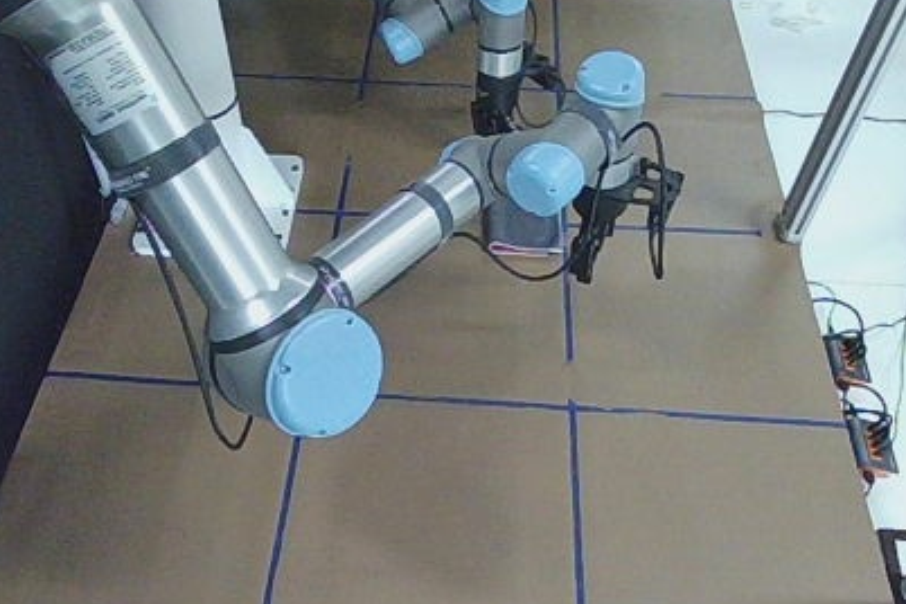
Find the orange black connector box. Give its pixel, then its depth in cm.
(846, 350), 138.3 cm
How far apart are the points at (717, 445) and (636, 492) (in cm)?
14.8
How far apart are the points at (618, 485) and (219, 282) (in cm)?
68.1
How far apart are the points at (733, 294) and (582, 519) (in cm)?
51.6
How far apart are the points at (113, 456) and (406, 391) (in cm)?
43.4
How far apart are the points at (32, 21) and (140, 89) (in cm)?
7.9
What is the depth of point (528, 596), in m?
1.067
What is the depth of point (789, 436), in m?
1.211
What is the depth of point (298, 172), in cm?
152.7
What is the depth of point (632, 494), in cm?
115.6
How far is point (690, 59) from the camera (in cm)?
177.7
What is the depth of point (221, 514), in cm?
113.1
